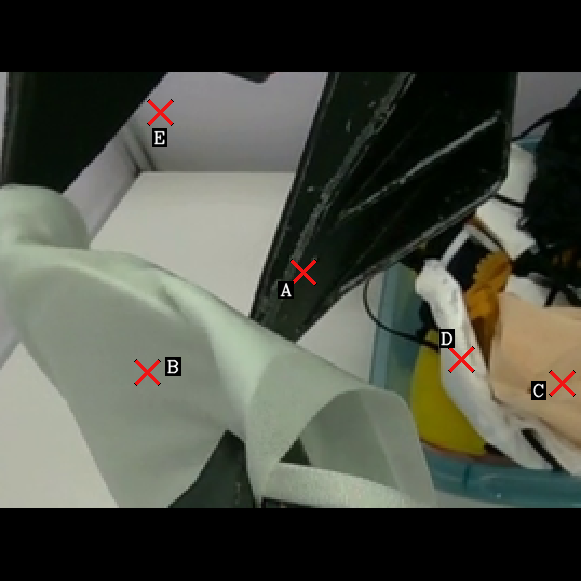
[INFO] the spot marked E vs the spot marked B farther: the spot marked E
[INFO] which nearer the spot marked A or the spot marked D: the spot marked A
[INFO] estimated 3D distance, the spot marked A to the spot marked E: 844mm
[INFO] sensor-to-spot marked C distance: 418mm
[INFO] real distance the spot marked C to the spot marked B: 334mm
